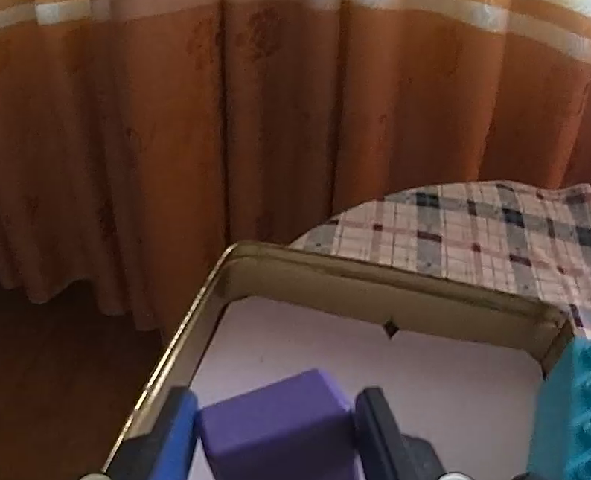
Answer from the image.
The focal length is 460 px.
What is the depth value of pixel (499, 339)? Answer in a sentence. From the viewpoint of this photo, pixel (499, 339) is 9.5 in away.
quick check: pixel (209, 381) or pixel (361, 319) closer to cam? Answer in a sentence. Measured from the camera, the closer of pixel (209, 381) and pixel (361, 319) is pixel (209, 381).
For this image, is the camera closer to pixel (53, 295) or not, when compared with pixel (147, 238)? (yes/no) No
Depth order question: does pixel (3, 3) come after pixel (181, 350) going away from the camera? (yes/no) Yes
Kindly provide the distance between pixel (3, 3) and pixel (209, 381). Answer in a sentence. The real-world distance between pixel (3, 3) and pixel (209, 381) is approximately 30.3 in.
